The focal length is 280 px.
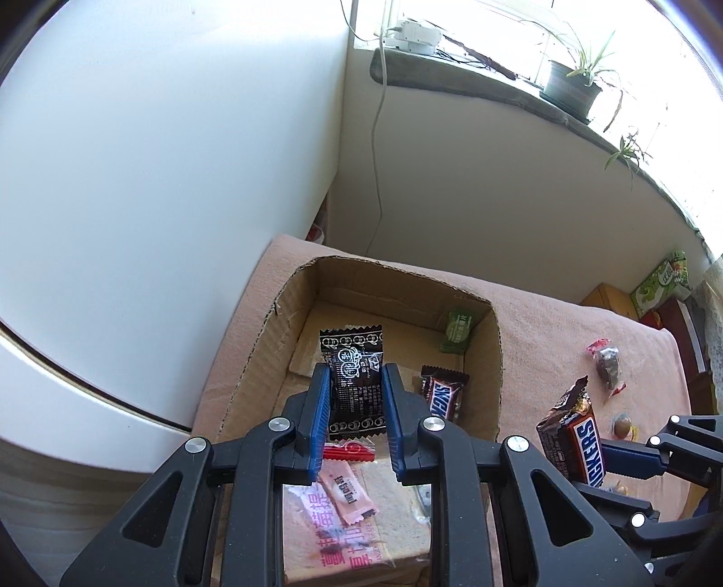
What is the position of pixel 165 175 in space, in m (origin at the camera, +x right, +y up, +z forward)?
(-0.112, 0.073, 0.122)

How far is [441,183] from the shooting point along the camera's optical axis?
1.922 ft

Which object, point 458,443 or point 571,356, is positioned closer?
point 458,443

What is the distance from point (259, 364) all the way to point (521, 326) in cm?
27.3

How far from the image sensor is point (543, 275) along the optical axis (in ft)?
2.432

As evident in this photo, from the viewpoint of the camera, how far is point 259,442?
7.0 centimetres

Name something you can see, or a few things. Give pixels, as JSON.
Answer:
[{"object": "white power adapter", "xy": [414, 33]}, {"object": "potted plant", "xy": [571, 88]}]

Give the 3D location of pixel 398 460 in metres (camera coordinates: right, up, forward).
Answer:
(0.012, -0.046, 0.069)

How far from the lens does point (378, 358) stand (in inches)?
4.71

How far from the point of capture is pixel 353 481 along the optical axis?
14.6cm

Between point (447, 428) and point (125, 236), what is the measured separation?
167mm

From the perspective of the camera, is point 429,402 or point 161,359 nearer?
point 161,359

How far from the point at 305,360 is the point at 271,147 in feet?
0.723

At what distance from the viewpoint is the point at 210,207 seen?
0.182m

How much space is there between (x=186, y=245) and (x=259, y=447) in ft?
0.508

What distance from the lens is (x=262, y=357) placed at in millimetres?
184

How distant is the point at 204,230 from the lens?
0.603 ft

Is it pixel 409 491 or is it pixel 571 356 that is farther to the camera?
pixel 571 356
